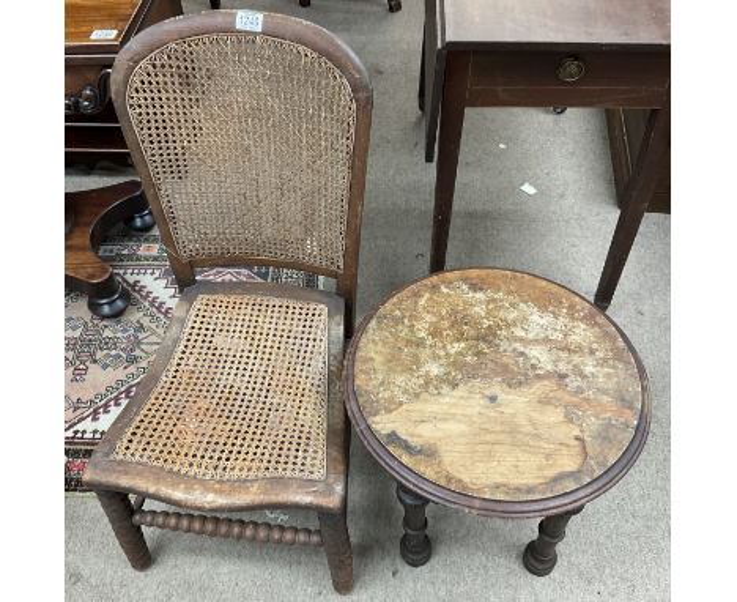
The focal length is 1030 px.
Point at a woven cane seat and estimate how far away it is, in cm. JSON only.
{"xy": [237, 391], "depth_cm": 165.8}
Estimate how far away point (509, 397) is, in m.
1.561
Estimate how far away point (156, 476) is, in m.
1.557
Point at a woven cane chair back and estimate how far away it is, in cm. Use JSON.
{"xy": [249, 141], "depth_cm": 162.2}
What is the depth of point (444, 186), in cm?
194.4
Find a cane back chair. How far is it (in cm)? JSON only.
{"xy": [244, 342], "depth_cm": 172.7}
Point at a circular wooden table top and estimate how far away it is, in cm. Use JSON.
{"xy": [498, 393], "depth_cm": 156.5}
